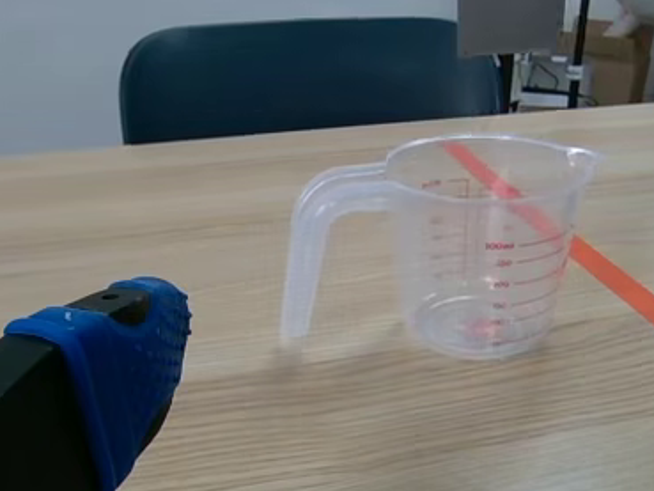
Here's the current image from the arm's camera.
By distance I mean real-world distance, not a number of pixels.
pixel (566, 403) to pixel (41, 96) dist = 37.7 inches
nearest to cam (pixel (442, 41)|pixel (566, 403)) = Pixel (566, 403)
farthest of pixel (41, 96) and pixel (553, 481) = Pixel (41, 96)
